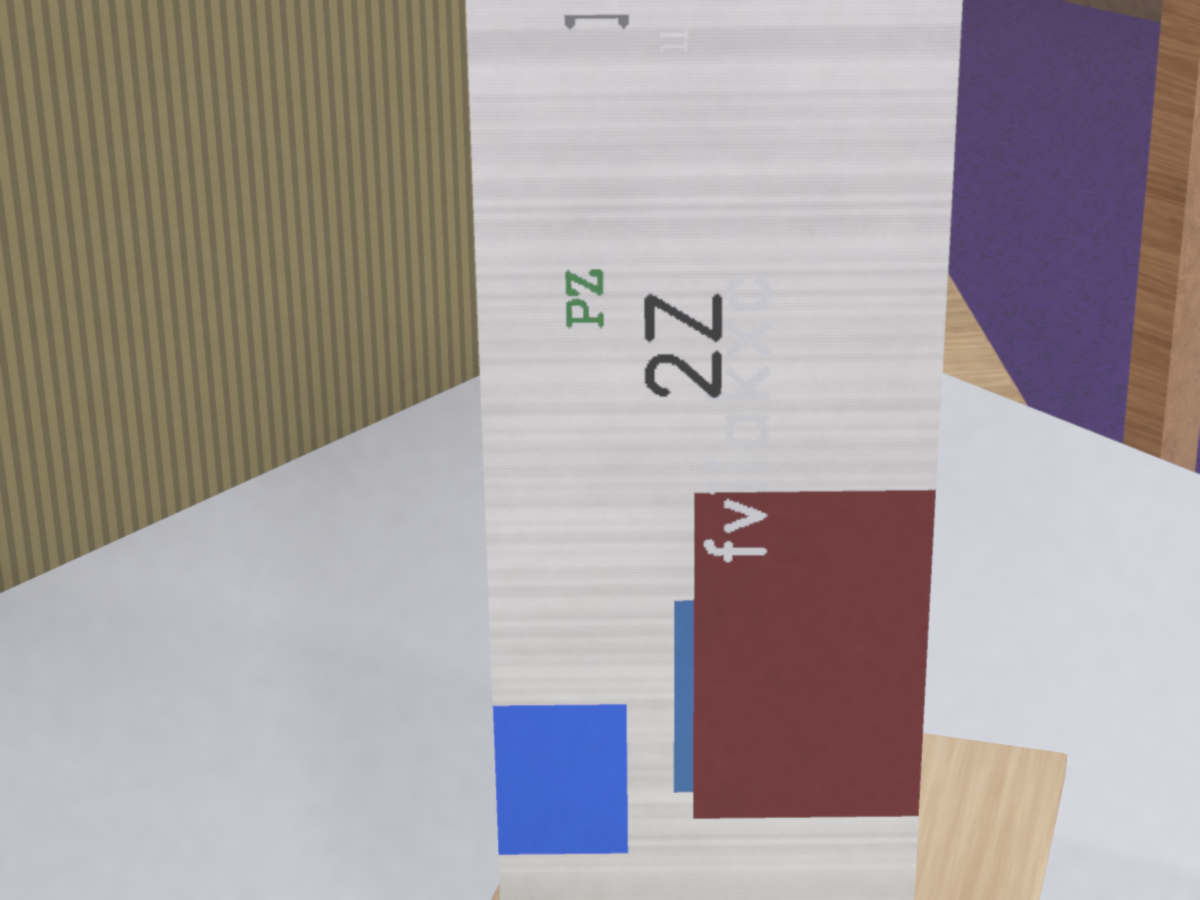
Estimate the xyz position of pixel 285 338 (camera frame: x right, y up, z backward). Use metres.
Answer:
(-0.150, 0.053, -1.301)

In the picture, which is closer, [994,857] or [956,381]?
[994,857]

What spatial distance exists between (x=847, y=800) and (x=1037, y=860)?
0.090 m

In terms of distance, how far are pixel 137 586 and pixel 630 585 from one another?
2.641 feet

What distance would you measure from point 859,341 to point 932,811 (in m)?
0.164

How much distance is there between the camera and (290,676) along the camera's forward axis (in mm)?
1164

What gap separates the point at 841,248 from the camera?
1.395ft

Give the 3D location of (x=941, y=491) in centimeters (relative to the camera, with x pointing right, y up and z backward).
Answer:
(16.2, -2.0, -129.6)

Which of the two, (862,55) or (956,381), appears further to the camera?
(956,381)

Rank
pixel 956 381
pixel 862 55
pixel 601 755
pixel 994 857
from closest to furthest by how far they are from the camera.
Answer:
pixel 862 55
pixel 601 755
pixel 994 857
pixel 956 381

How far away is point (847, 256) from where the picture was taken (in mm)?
426

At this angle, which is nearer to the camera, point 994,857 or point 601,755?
point 601,755

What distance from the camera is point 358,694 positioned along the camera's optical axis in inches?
45.31

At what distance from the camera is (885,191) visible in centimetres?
42.1

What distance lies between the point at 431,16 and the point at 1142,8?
3509mm

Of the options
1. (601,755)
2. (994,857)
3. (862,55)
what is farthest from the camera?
(994,857)

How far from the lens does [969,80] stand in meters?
4.382

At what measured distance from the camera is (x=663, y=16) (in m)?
0.407

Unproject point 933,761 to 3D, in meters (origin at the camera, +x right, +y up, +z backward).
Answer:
(0.071, -0.066, -0.582)

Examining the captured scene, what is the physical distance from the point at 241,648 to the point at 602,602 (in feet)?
2.448

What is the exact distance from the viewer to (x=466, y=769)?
3.616ft

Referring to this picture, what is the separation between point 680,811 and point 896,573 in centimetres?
6.0

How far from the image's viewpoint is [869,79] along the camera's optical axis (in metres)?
0.412
